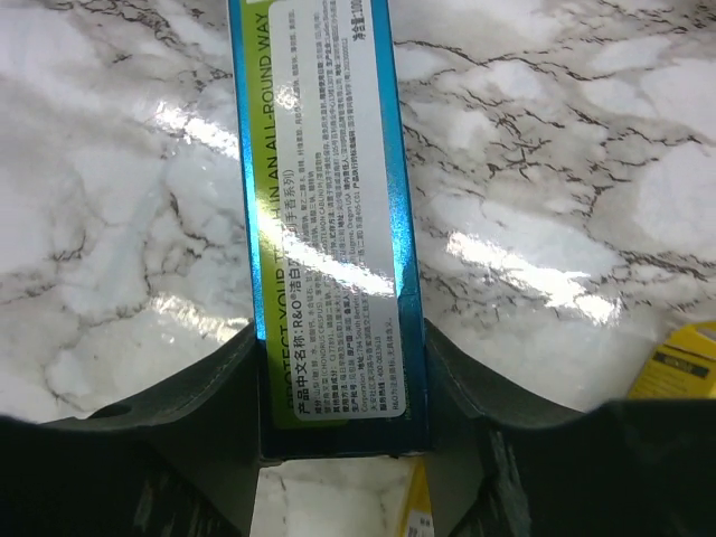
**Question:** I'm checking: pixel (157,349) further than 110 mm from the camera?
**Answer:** Yes.

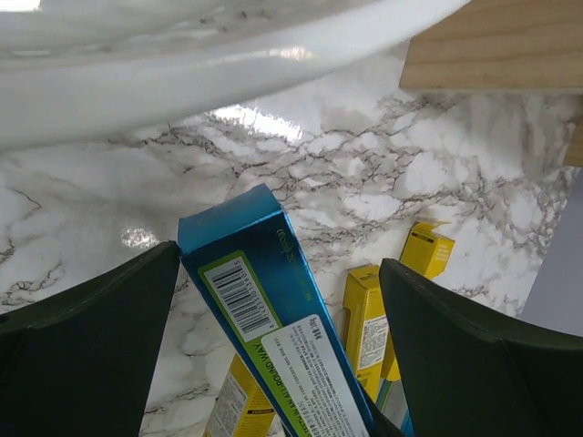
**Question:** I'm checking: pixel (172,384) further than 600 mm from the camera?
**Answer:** No.

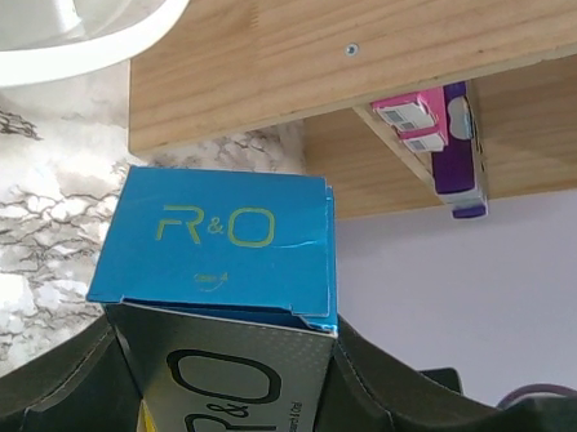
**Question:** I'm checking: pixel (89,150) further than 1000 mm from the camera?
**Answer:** No.

